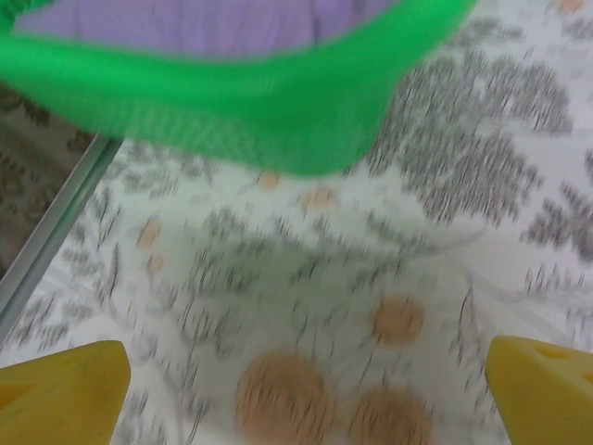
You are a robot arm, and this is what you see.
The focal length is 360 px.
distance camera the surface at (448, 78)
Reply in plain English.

7.7 inches from the camera.

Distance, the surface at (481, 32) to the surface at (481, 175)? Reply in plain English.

They're about 3.8 inches apart.

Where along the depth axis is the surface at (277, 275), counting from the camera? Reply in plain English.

Looks like 6.5 inches.

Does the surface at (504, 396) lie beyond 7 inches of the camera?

No

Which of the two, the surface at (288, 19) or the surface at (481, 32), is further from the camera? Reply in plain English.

The surface at (481, 32) is the more distant one.

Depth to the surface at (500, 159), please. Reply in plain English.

Somewhere near 6.6 inches.

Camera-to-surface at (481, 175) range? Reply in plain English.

I'd say 6.6 inches.

